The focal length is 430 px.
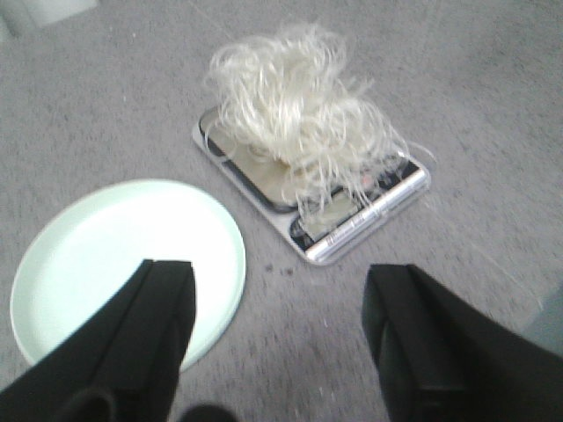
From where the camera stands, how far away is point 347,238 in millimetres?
360

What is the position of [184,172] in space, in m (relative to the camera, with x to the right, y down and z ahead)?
(-0.098, -0.019, 0.431)

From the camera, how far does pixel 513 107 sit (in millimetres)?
472

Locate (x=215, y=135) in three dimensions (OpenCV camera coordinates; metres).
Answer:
(-0.064, -0.053, 0.410)

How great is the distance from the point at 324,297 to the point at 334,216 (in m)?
0.069

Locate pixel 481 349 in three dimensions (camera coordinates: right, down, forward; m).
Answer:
(0.034, 0.027, 0.073)

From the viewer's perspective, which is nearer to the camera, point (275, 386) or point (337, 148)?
point (275, 386)

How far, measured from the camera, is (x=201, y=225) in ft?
1.267

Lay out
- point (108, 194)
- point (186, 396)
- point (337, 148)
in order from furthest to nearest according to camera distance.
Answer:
point (108, 194) → point (337, 148) → point (186, 396)

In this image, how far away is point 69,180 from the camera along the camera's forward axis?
1.410 feet

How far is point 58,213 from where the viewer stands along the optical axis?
0.407 metres

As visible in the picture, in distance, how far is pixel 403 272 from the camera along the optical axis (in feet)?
0.347

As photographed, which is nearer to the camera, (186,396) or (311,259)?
(186,396)

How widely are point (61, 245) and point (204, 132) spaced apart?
161mm

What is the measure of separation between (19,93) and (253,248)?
13.85 inches

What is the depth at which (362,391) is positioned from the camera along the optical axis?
0.311 m

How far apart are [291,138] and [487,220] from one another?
194 mm

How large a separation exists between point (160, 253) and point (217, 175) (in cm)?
9.7

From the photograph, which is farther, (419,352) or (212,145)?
(212,145)

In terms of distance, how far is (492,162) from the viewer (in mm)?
430

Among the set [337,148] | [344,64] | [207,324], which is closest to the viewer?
[207,324]

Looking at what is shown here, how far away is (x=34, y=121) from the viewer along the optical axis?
1.577 ft

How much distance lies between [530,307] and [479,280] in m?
0.041
